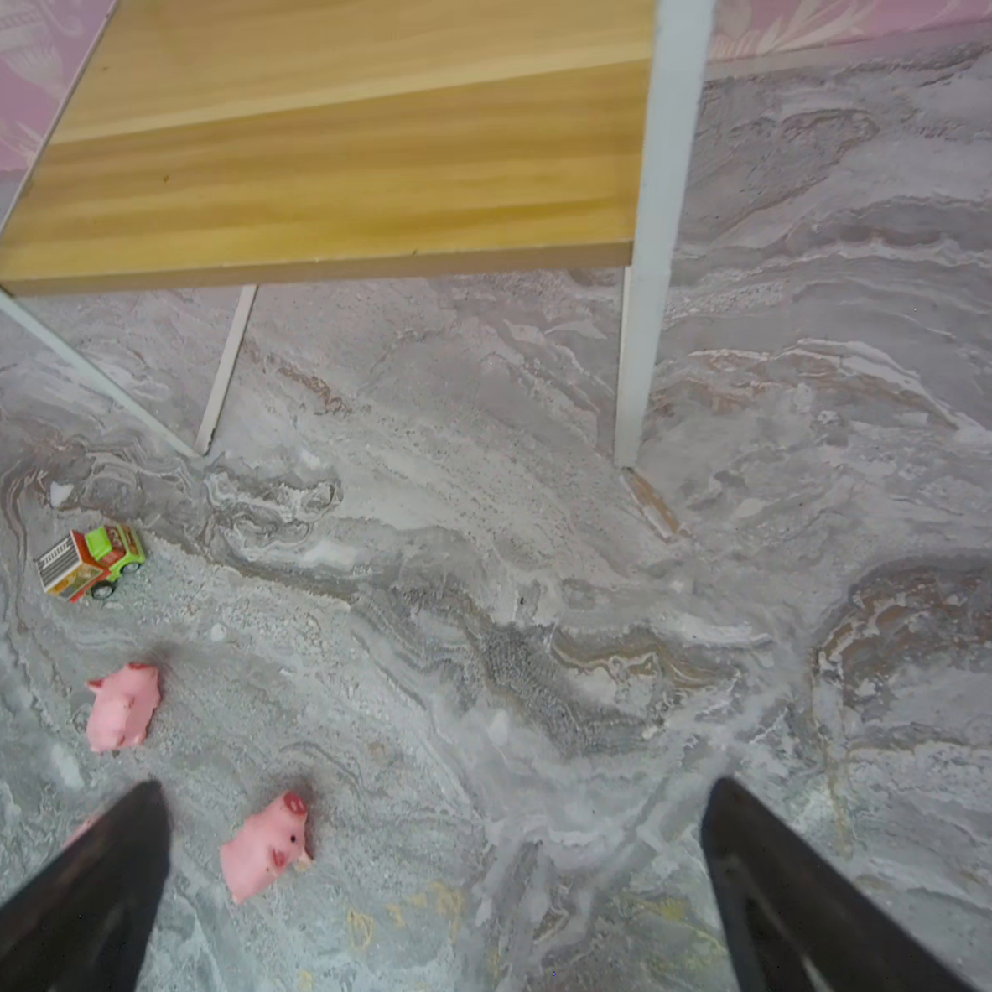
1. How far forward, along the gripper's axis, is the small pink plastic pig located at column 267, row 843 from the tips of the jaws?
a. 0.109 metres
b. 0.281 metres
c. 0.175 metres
a
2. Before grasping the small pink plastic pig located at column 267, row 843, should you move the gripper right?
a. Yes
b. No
b
